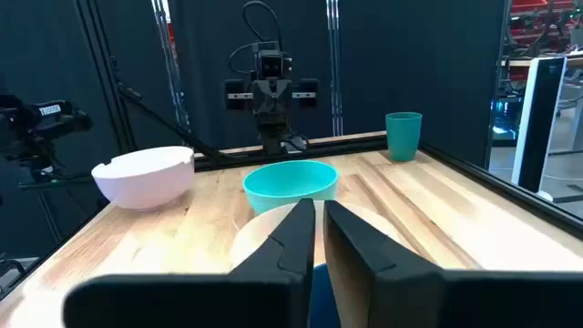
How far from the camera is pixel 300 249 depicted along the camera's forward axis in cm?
6.9

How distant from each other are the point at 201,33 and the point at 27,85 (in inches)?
34.64

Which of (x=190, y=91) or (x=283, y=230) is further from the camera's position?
(x=190, y=91)

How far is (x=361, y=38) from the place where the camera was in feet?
4.687

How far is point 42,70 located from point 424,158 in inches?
67.00

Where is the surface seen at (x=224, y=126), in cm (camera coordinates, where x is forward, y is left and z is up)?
(150.2, 33.8, 19.5)

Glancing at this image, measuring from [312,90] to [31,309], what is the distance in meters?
0.535

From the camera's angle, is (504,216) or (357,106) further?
(357,106)

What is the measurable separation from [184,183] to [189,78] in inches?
39.56

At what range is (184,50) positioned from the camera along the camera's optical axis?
138.0cm

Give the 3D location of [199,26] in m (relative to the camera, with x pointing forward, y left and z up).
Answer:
(1.350, 0.419, 0.630)

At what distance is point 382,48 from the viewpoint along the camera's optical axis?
4.750 feet

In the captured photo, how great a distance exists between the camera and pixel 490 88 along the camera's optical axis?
61.22 inches

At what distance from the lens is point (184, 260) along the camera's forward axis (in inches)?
15.98

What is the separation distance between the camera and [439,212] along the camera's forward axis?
1.509ft

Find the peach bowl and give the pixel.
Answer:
(260, 239)

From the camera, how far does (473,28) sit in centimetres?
145.4

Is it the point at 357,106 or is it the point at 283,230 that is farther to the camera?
the point at 357,106
